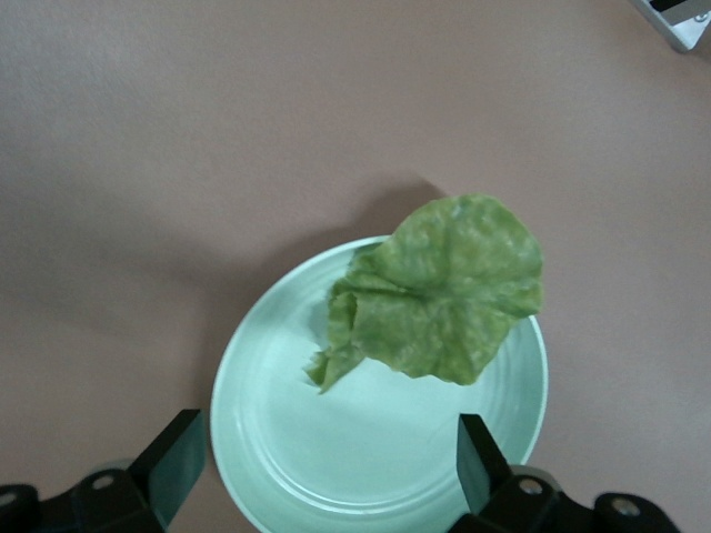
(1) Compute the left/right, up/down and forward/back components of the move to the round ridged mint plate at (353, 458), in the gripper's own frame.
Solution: right 0.3 inches, down 2.4 inches, forward 3.7 inches
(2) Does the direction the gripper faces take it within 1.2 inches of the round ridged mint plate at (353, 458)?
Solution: no
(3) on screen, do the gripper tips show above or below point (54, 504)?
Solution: above
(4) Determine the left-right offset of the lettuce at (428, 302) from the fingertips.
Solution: right 1.9 inches
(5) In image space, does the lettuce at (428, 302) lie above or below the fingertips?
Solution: above
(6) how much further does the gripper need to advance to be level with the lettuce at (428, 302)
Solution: about 3.2 inches
